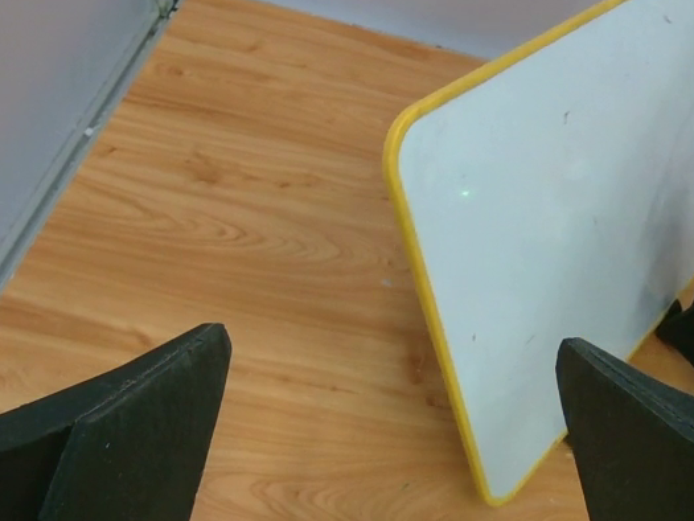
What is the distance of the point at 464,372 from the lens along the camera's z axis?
12.57 inches

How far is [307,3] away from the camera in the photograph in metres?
0.70

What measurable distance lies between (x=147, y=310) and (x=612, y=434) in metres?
0.41

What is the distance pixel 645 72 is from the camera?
369mm

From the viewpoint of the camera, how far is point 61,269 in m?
0.47

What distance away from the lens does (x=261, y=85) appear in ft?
2.02

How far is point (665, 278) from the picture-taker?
0.47 meters

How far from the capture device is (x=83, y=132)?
56.9 cm

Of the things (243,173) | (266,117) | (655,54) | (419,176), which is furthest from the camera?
(266,117)

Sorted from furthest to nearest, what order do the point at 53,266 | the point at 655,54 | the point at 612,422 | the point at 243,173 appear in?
1. the point at 243,173
2. the point at 53,266
3. the point at 655,54
4. the point at 612,422

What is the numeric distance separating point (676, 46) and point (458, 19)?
1.110 feet

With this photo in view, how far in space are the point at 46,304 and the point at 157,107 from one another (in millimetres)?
228

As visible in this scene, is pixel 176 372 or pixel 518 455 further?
pixel 518 455

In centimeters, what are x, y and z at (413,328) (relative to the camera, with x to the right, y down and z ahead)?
(5.6, 5.7, 47.5)

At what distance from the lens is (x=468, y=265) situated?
0.30m

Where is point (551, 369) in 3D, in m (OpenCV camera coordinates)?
(0.142, 0.075, 0.382)

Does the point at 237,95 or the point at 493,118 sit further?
the point at 237,95

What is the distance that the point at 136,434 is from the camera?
0.330 ft

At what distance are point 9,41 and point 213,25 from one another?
234 millimetres

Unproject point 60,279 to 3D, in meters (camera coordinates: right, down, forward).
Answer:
(-0.223, 0.015, 0.464)

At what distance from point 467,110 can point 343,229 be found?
258mm

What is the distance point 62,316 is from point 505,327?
0.33 metres

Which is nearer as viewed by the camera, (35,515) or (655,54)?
(35,515)
